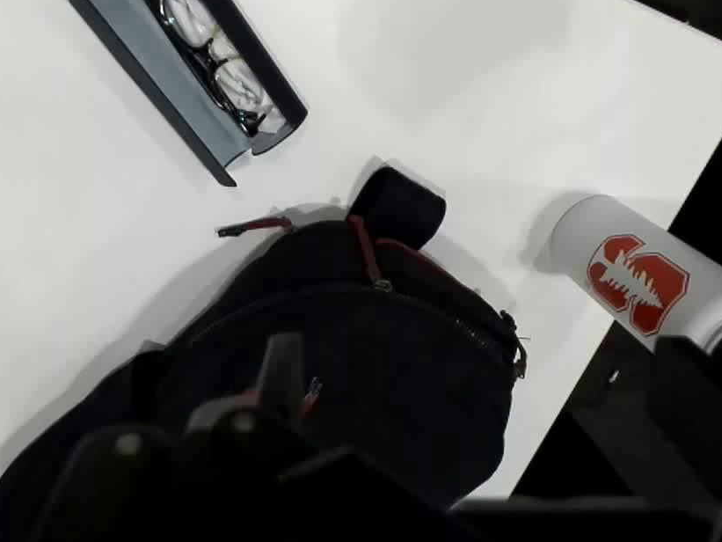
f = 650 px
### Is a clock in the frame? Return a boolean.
False

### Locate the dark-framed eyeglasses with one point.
(215,56)

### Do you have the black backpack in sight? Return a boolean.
True

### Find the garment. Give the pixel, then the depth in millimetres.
Not in the image.

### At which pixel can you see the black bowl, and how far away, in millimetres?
No black bowl visible.

